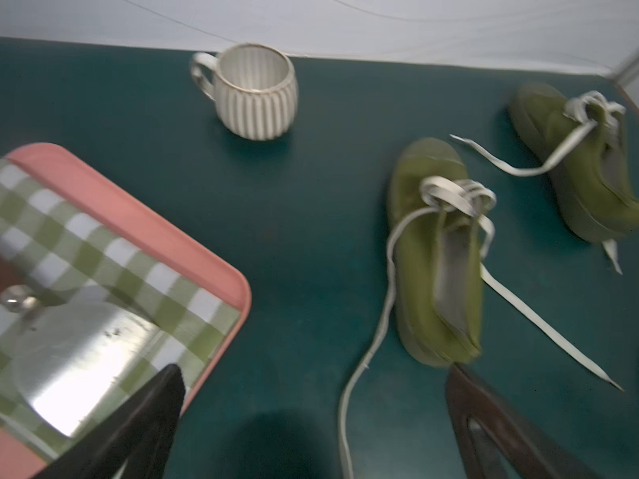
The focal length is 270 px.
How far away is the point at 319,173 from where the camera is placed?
1.143 feet

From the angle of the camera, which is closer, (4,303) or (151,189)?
(4,303)

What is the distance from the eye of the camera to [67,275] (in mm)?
236

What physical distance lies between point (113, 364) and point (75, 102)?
322 millimetres

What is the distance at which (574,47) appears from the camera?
19.25 inches

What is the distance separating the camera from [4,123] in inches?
12.01

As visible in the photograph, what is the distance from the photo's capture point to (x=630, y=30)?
18.81 inches

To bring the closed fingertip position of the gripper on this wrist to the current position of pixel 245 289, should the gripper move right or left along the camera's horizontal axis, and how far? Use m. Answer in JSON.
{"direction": "left", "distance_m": 0.071}

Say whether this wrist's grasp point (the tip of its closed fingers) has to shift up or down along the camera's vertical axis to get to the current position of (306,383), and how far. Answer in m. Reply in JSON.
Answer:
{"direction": "down", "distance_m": 0.076}

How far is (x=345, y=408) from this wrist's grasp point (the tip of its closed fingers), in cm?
17.7

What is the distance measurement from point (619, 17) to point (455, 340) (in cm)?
62.1

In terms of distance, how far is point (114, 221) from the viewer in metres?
0.277

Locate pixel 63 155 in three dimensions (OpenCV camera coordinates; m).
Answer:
(-0.287, -0.088, 0.290)

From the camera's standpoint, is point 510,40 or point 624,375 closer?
point 624,375

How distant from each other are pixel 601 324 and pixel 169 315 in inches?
18.69

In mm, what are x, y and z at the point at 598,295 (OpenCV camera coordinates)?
(343, 65, 341)

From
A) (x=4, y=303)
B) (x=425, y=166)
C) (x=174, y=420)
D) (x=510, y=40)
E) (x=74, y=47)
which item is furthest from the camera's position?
(x=510, y=40)

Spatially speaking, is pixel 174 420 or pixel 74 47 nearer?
pixel 174 420

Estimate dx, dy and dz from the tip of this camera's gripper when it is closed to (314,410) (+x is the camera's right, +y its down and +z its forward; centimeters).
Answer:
(-0.2, 9.4, 14.6)

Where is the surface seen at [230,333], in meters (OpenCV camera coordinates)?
(-0.082, 0.079, 0.244)

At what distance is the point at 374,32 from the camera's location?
42.5cm

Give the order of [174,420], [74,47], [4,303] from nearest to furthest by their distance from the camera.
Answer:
1. [174,420]
2. [4,303]
3. [74,47]

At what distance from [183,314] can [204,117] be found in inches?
9.78

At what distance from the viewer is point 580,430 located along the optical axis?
10.77 inches

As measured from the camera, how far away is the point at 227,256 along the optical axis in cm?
28.5

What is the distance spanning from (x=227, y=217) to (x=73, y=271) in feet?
0.475

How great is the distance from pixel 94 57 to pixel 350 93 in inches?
14.86
